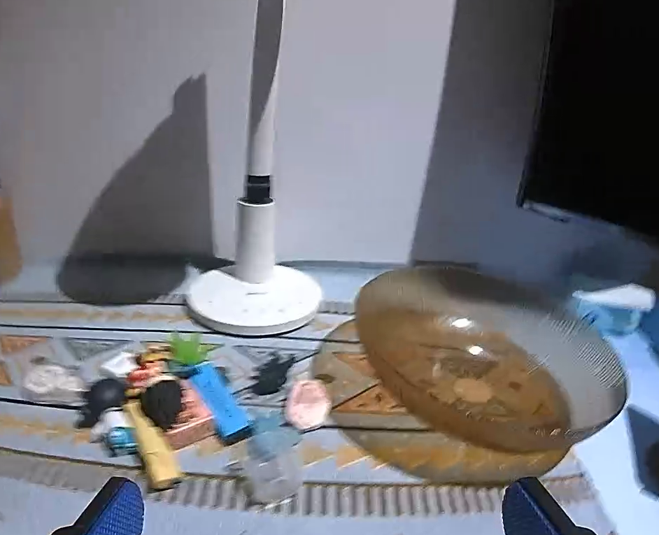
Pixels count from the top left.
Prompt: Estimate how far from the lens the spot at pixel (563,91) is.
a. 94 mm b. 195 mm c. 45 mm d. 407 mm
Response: d

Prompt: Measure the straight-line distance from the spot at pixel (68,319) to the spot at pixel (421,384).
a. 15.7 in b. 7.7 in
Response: a

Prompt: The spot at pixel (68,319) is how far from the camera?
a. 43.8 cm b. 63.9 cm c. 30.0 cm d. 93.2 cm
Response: a

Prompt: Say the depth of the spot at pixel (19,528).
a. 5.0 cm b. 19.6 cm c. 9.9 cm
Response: b

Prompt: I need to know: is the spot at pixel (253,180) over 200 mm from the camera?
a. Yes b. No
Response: a

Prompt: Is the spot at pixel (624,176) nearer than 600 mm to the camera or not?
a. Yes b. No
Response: a

